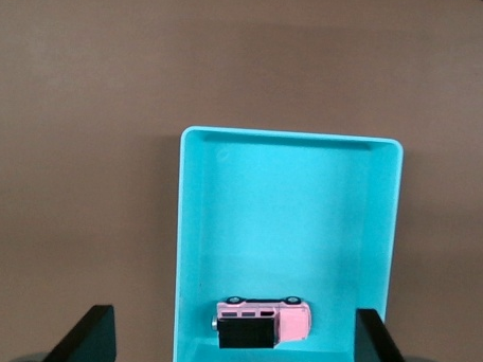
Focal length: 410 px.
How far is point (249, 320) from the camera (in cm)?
52.3
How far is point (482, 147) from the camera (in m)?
0.546
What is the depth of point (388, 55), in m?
0.533
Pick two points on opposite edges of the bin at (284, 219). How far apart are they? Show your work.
True span ≈ 24.6 cm
Edge pixels: (177, 261), (390, 274)
Apparent span = √((390 - 177)² + (274 - 261)²) = 213 px
